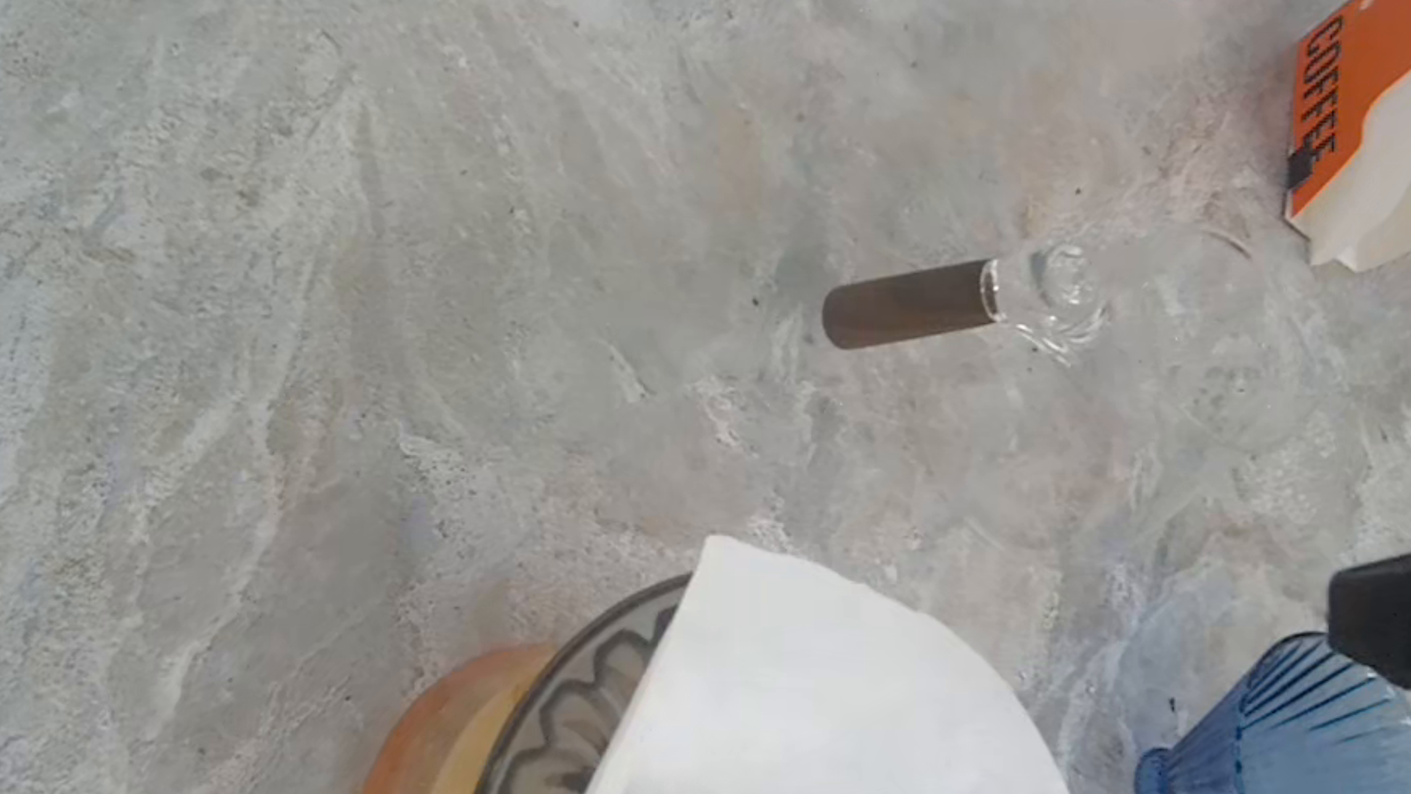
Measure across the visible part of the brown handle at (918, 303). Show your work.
True span: about 5.9 cm
Edge pixels: (822, 321), (985, 291)
Span in pixels = sqrt((985 - 822)^2 + (321 - 291)^2) = 166 px
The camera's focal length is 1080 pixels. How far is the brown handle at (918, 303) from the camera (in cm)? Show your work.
Depth = focal length * true span / span in pixels = 1080 * 5.9 / 166 = 38.4 cm
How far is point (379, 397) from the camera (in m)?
0.350
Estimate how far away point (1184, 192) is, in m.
0.544
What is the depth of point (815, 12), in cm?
47.8
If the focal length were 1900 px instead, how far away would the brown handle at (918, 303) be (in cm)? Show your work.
Depth = focal length * true span / span in pixels = 1900 * 5.9 / 166 = 67.5 cm
